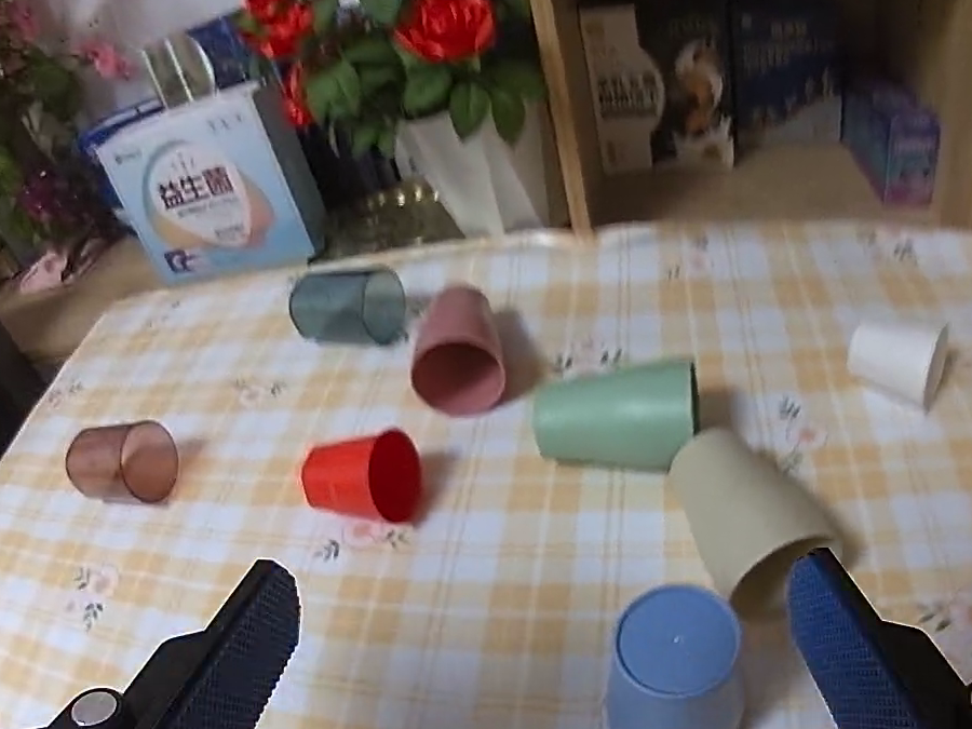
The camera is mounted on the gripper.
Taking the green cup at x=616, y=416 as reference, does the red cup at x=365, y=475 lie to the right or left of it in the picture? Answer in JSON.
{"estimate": "left"}

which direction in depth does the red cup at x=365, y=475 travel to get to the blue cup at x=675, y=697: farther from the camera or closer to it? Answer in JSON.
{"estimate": "closer"}

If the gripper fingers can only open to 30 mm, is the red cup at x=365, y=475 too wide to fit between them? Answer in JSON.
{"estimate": true}

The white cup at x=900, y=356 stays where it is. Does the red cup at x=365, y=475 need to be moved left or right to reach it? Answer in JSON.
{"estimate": "right"}

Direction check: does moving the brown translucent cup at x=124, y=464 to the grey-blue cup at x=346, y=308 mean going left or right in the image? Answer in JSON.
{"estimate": "right"}

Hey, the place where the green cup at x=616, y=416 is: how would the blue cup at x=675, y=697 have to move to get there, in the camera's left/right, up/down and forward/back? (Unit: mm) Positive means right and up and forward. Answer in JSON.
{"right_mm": -4, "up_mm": 105, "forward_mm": 181}

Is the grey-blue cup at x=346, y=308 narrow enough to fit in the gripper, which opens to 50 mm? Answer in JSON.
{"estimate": false}

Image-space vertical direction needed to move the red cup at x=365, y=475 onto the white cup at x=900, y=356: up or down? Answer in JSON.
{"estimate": "up"}

